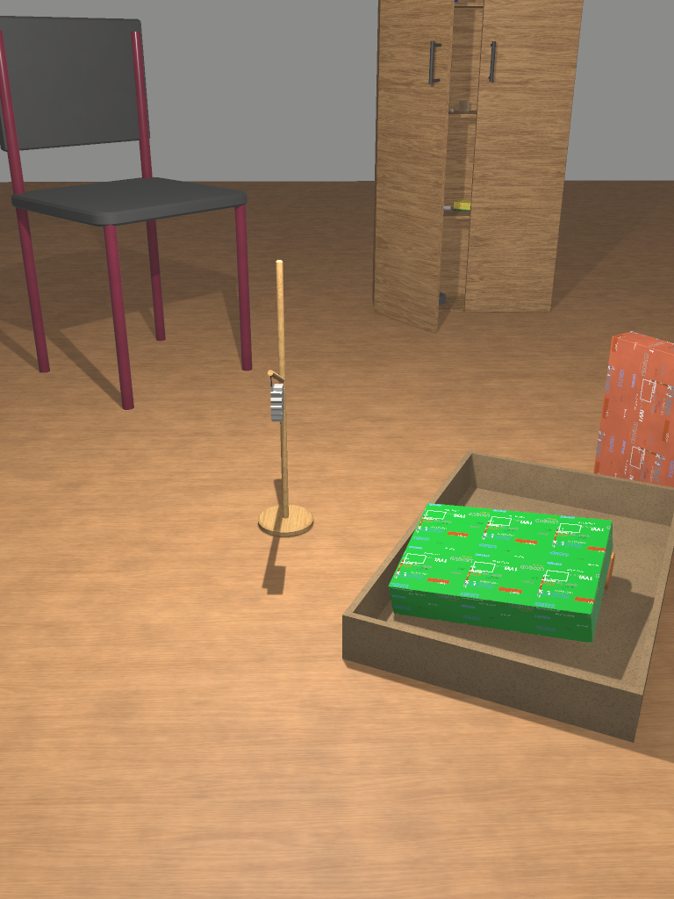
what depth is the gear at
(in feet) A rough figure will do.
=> Its depth is about 4 ft.
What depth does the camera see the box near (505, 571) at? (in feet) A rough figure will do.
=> 4 ft, roughly.
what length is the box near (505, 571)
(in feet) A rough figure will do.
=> It comes to about 1 ft.
